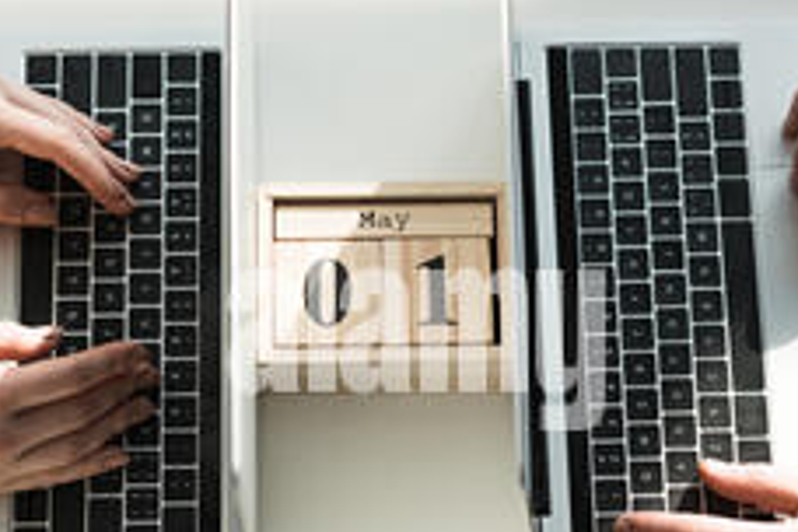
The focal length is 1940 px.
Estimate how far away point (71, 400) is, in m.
0.992
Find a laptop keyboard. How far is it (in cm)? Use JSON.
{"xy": [134, 302], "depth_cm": 102.2}
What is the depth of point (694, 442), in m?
1.015
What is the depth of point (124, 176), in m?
1.028
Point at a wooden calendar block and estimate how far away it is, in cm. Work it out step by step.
Position in the image: (383, 222)
Edges: (274, 222), (491, 218)
Span in the image = √((491 − 274)² + (222 − 218)²) = 217 px
Actual span ≈ 11.6 cm
Distance = focal length × actual span ÷ span in the image = 1940 × 11.6 ÷ 217 = 103.7 cm
